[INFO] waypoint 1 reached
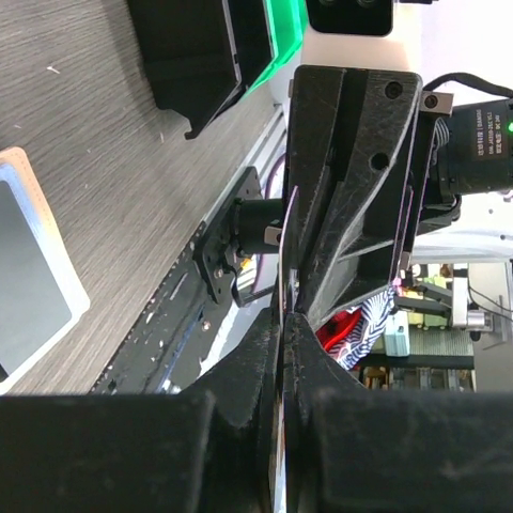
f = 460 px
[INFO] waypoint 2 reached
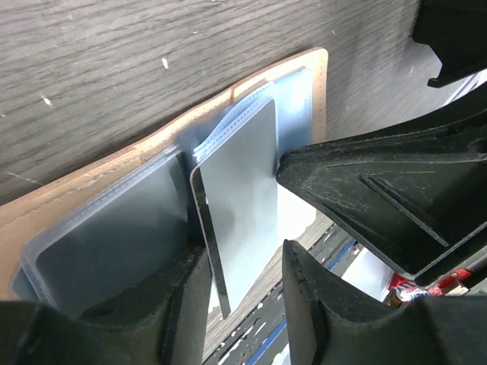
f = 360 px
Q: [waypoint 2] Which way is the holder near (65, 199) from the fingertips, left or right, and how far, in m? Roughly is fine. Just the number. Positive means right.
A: -0.05
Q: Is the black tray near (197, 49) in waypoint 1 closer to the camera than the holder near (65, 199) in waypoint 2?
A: No.
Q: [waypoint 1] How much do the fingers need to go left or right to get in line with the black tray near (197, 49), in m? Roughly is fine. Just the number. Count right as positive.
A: -0.06
